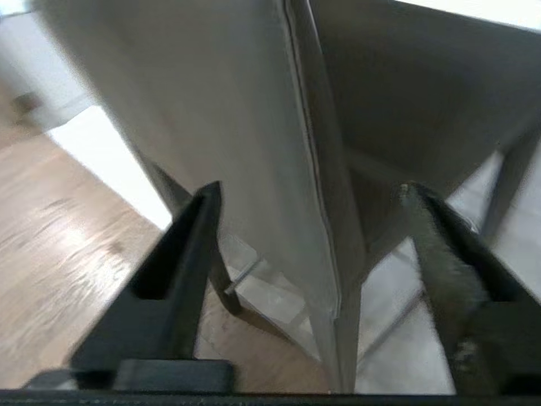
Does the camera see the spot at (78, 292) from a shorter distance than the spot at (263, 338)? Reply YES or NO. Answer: NO
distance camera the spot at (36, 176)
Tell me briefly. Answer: Depth: 138.5 centimetres.
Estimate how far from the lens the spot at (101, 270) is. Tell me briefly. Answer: 102.9 centimetres, roughly.
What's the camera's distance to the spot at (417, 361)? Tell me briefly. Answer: Roughly 71.4 centimetres.
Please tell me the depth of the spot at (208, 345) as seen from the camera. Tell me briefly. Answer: 83.6 centimetres from the camera.
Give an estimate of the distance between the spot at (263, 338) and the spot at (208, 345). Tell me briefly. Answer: approx 13.0 centimetres
